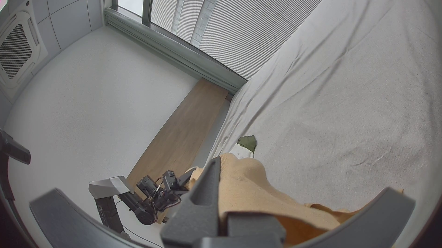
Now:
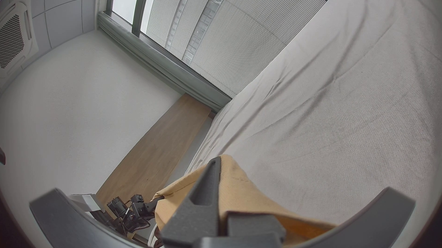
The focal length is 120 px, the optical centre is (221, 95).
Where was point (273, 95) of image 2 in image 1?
[294, 69]
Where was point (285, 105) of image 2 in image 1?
[307, 75]
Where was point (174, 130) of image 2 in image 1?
[196, 112]
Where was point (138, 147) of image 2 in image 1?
[163, 131]
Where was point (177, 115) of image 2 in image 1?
[197, 98]
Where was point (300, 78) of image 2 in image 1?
[318, 53]
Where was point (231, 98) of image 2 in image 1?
[246, 79]
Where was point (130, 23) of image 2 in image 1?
[140, 15]
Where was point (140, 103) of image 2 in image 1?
[160, 91]
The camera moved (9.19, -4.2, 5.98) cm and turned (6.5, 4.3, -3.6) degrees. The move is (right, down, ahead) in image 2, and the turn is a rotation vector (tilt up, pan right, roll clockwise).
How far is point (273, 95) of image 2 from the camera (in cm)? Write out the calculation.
Same point in image 1: (294, 69)
Lens distortion: too large to triangulate
Estimated depth ≈ 49.6 cm
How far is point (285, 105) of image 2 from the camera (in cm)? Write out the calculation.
Same point in image 1: (307, 75)
Lens distortion: too large to triangulate
Estimated depth ≈ 37.1 cm
